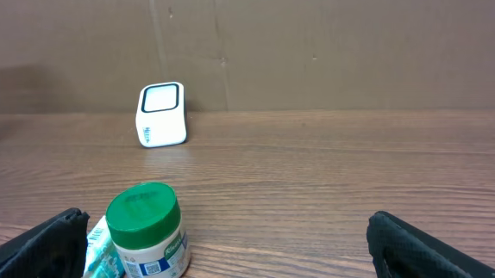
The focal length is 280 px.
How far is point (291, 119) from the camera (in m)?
0.585
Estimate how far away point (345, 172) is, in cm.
40.8
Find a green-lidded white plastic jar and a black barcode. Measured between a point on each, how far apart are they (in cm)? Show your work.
Green-lidded white plastic jar: at (144, 214), depth: about 25.0 cm
Black barcode: at (130, 265), depth: about 25.3 cm
Offset across the image: about 5.0 cm
Depth offset = 25.3 - 25.0 = 0.3 cm
Total distance = sqrt(offset across the image^2 + depth offset^2) = sqrt(5.0^2 + 0.3^2) = 5.0 cm
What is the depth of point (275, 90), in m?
0.616
